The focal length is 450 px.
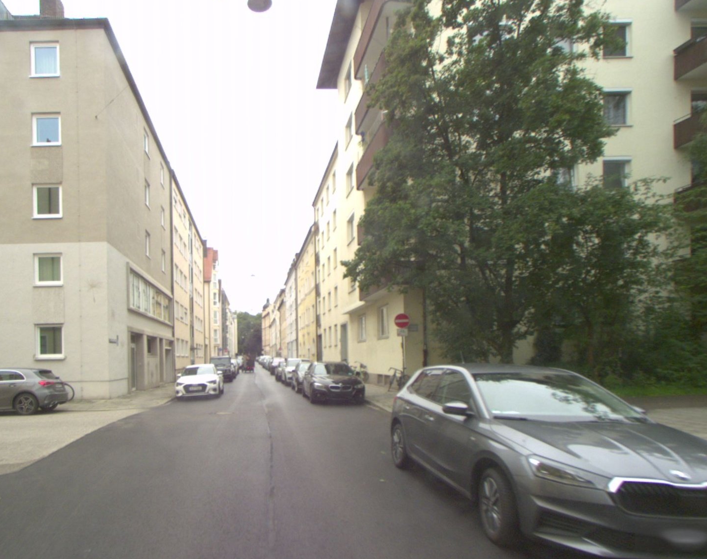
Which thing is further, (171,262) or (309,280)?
(309,280)

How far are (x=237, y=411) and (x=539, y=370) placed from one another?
10.1 m

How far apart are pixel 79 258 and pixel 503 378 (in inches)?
622

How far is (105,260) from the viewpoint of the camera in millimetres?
16107

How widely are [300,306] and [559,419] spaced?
53690 mm

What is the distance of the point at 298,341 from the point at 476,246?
47.4m

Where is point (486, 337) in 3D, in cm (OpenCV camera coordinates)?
(406, 193, 1551)

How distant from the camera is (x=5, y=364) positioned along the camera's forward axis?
47.9 ft

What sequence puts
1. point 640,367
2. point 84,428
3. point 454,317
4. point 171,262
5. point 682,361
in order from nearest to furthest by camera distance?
point 84,428 < point 454,317 < point 682,361 < point 640,367 < point 171,262

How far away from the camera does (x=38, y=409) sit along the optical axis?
1089 centimetres

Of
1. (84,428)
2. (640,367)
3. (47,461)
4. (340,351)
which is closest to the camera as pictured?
(47,461)

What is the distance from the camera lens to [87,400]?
15.1 metres

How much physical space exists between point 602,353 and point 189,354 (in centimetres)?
2903

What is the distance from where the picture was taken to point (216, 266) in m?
68.7

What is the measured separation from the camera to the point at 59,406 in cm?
1167

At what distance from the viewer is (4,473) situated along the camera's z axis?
542cm

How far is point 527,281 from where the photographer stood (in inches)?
646

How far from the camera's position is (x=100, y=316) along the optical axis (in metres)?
15.7

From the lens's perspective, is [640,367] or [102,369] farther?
[640,367]

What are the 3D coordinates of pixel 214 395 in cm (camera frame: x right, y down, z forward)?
(-549, 450, 1664)

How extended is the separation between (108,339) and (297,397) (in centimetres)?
789

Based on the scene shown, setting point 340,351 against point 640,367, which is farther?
point 340,351

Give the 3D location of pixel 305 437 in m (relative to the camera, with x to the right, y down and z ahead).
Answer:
(-0.99, 3.20, 8.84)
